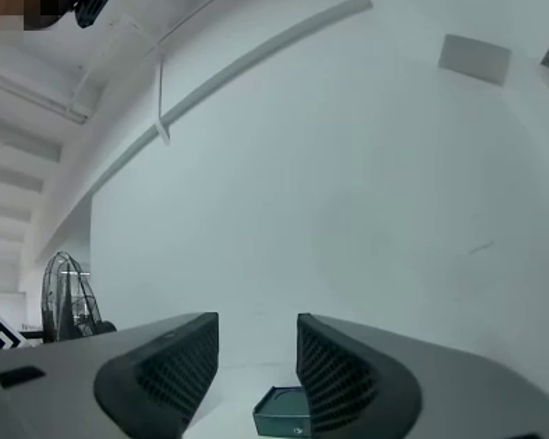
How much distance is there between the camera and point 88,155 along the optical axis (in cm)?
165.3

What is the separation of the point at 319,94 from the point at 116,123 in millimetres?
1735

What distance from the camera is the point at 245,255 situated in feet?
2.504

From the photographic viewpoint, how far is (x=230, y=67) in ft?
3.107

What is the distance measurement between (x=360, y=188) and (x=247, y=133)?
529 millimetres

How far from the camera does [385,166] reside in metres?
0.613

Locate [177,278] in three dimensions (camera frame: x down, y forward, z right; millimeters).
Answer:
(271, 890, -440)

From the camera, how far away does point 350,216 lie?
2.083 ft

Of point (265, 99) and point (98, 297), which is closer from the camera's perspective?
point (265, 99)

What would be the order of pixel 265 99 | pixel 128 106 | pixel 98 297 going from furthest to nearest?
pixel 128 106, pixel 98 297, pixel 265 99

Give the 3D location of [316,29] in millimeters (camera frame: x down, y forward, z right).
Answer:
(-934, 818, 225)

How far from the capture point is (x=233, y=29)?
1.003 metres

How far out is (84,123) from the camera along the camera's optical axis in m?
2.014

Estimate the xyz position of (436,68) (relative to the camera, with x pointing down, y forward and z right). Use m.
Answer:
(-0.547, 0.570, 0.610)

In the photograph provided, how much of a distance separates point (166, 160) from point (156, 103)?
468 millimetres

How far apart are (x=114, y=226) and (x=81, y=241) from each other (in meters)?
1.849

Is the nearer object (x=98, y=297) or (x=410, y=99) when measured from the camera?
(x=410, y=99)

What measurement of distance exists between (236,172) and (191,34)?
1.377 m

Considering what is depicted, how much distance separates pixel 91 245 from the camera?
138.0 cm

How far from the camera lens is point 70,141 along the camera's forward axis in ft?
7.390

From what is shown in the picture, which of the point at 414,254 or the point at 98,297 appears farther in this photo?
the point at 98,297

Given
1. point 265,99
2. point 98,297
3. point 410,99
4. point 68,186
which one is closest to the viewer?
point 410,99

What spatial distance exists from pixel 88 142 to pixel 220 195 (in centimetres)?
215.2
